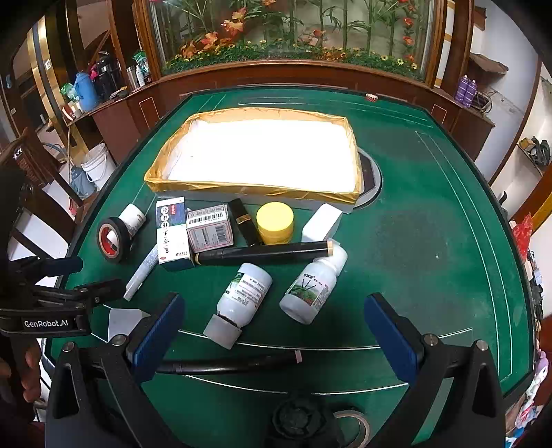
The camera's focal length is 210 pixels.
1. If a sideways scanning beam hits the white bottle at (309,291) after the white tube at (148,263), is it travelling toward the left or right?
Right
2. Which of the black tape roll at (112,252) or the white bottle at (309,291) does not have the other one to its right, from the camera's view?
The white bottle
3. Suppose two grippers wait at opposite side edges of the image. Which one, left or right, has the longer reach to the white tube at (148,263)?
Right
